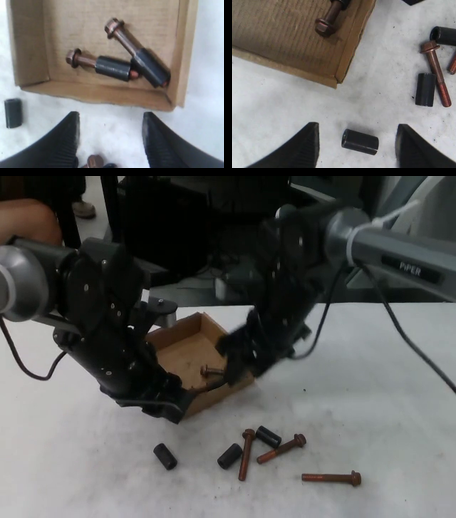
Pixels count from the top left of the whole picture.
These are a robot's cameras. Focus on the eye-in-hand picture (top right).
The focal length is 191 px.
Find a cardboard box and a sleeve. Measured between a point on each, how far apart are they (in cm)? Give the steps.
Cardboard box: pixel (278, 38), depth ≈ 17.4 cm
Sleeve: pixel (360, 142), depth ≈ 17.7 cm
Difference in the image plane ≈ 11.9 cm
Depth difference = 17.7 - 17.4 = 0.3 cm
Distance = √(difference in the image plane² + depth difference²) = √(11.9² + 0.3²) = 11.9 cm
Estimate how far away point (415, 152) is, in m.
0.088
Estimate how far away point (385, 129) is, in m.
0.198
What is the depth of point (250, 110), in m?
0.170
